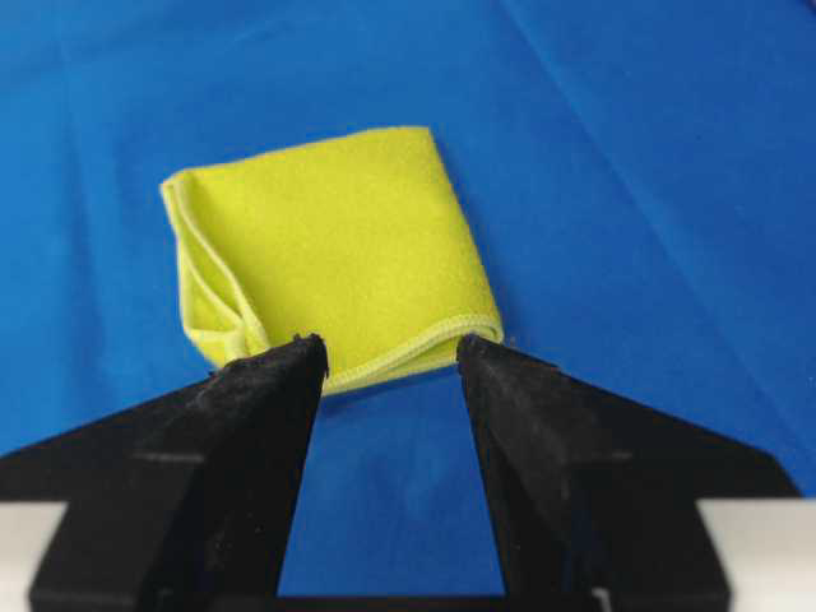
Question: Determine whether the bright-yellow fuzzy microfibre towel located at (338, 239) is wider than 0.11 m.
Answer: yes

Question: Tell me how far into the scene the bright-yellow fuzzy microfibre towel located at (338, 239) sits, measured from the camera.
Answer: 0.409 m.

